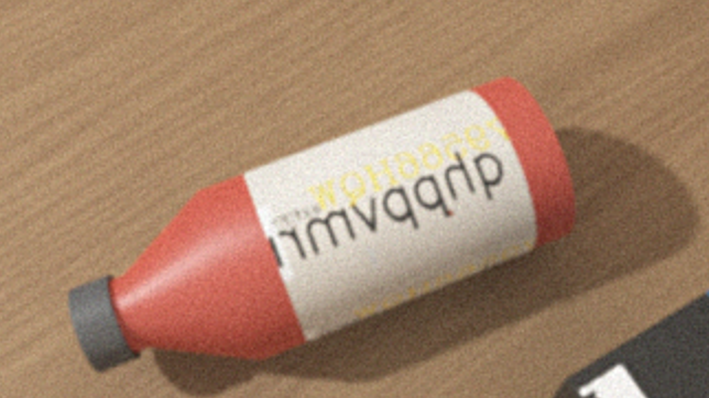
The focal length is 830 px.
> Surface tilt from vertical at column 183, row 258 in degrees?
61
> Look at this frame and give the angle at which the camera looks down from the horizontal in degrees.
65
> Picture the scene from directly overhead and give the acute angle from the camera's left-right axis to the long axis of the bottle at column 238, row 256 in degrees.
22
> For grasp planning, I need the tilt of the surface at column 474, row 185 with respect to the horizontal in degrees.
27
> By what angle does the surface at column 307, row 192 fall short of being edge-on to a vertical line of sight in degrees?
82
